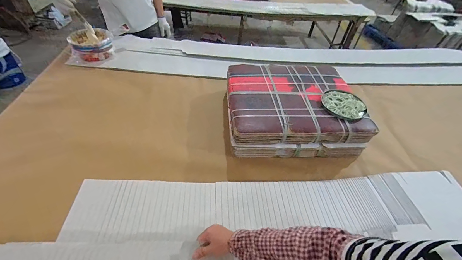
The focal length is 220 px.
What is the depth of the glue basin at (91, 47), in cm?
115.2
